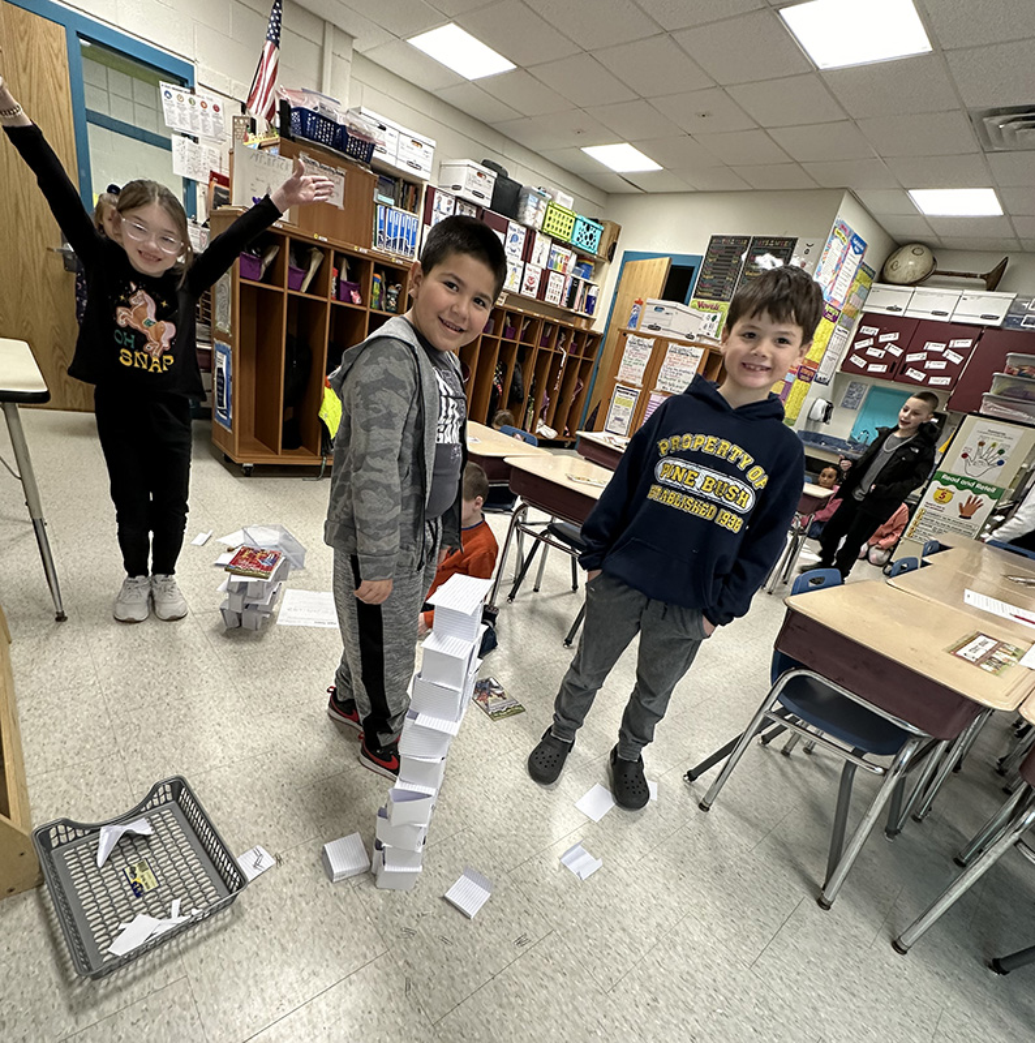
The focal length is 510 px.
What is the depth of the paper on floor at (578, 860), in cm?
130.1
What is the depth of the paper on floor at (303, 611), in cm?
207.2
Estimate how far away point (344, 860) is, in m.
1.163
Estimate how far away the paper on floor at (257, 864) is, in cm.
112.9
